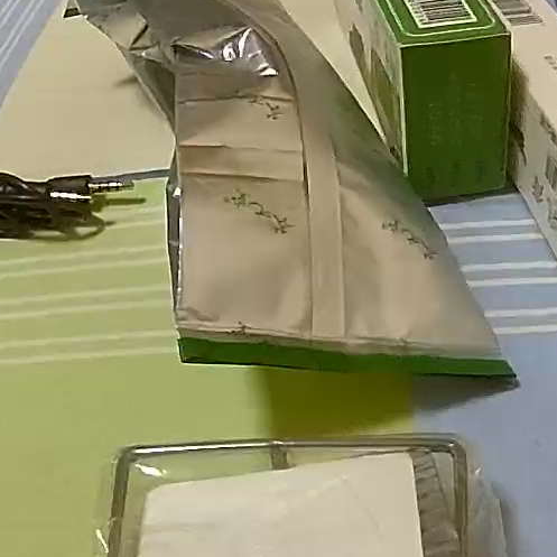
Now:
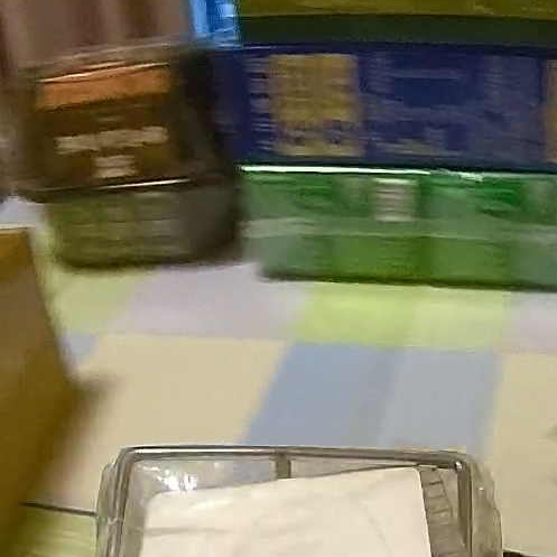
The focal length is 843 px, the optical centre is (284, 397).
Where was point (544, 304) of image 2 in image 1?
out of view
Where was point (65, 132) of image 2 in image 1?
out of view
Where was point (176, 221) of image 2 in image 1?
out of view
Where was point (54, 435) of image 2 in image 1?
out of view
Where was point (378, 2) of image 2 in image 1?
out of view
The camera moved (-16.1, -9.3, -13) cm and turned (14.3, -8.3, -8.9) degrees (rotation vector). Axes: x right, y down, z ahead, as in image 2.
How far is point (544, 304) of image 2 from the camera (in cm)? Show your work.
Match in image 1: out of view, so can't triangulate
Depth by eye ≈ 59.1 cm
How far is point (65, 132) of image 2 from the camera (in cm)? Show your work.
Match in image 1: out of view, so can't triangulate
Depth by eye ≈ 60.6 cm
